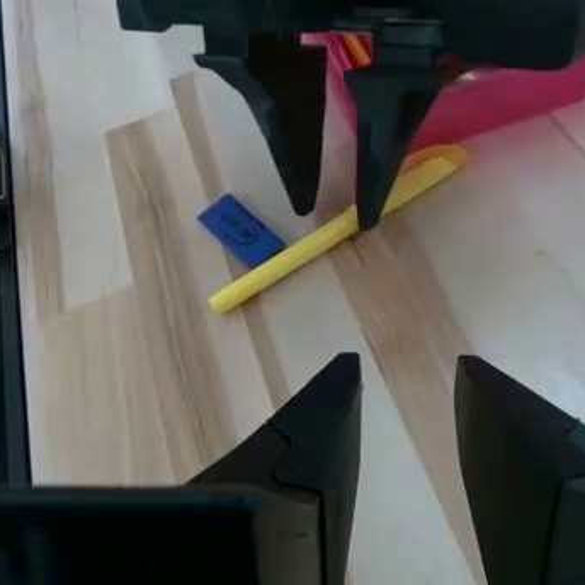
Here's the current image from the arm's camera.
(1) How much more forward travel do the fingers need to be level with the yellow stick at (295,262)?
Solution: About 136 millimeters.
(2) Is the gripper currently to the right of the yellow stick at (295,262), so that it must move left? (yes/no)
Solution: yes
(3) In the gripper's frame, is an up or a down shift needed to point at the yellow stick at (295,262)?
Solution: Down.
